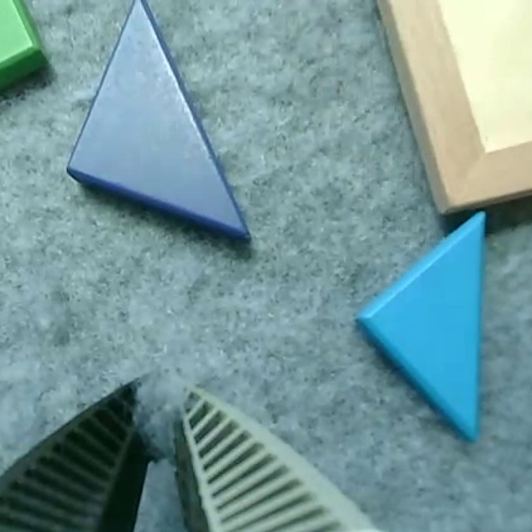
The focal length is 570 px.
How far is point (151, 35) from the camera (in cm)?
13.4
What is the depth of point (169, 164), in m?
0.13
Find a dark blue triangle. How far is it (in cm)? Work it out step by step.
Position in the image: (151, 140)
Opposite edges: (70, 174), (196, 117)
Span in pixels = √((196 − 70)² + (174 − 117)²) = 138 px
Real span ≈ 3.2 cm
Distance = focal length × real span ÷ span in pixels = 570 × 3.2 ÷ 138 = 13.2 cm
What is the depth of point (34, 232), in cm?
14.3
